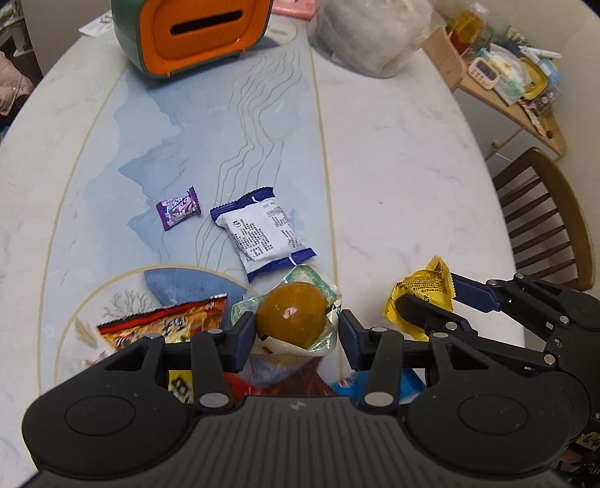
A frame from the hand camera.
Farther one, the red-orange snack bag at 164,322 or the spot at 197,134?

The spot at 197,134 lies farther out.

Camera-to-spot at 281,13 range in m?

0.427 m or so.

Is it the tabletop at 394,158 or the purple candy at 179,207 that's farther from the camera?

The tabletop is deeper.

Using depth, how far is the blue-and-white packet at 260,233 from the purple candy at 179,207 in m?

Just about 0.080 m.

